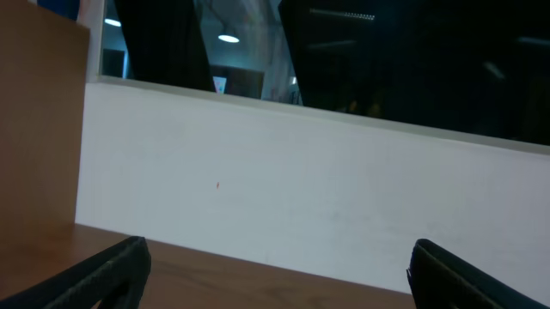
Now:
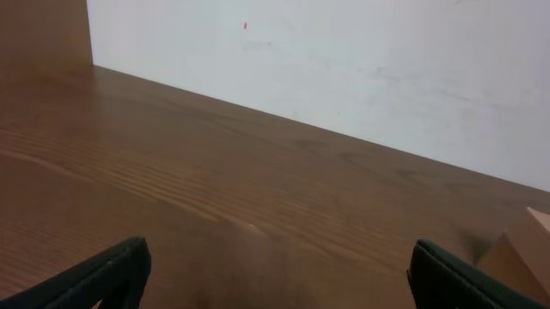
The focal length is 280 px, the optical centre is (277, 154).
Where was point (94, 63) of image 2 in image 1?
[76, 221]
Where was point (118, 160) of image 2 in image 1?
out of view
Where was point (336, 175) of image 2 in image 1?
out of view
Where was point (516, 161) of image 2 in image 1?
hidden
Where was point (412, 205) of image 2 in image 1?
out of view
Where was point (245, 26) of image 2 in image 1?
[217, 185]
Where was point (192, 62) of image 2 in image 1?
[170, 216]
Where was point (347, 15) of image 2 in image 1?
[301, 175]
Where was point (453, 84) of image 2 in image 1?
[398, 223]
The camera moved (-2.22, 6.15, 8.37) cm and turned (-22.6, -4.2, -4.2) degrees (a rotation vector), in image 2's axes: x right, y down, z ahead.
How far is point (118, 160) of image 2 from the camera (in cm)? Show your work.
In image 1: out of view, so can't triangulate
Depth by eye ≈ 37.3 cm
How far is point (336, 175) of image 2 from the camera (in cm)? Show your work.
In image 1: out of view, so can't triangulate
Depth by eye ≈ 46.3 cm
